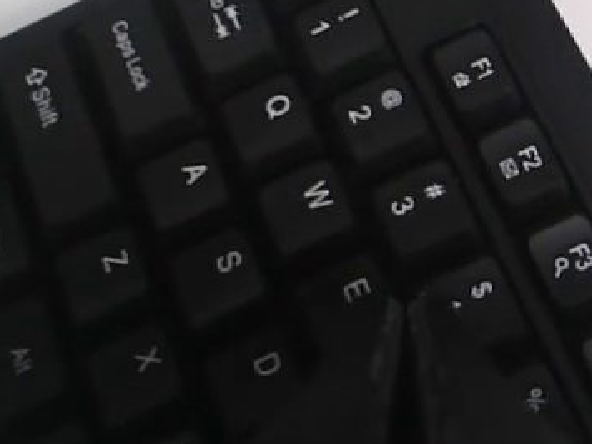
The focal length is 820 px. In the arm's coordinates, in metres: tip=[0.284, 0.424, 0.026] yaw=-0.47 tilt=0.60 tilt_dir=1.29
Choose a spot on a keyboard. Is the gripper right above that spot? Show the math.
Keyboard: pixel (336, 110)
Where the gripper would land: (414, 395)
Gap right in the picture ≈ -0.015 m
Gap up in the picture ≈ 0.052 m
Picture right, in the arm's axes = (cos(yaw), sin(yaw)) = (cos(-0.47), sin(-0.47)) = (0.892, -0.453)
Picture up, in the arm's axes = (-sin(yaw), cos(yaw)) = (0.453, 0.892)
Move = gap right · picture right + gap up · picture up = -0.015 · (0.892, -0.453) + 0.052 · (0.453, 0.892) = (0.010, 0.053) m
Goal = tip + move = (0.284, 0.424) + (0.010, 0.053) = (0.294, 0.477) m
Distance to move = √(0.010² + 0.053²) = 0.054 m
Lined up (within 0.02 m)? 0.054 ≥ 0.02, so no
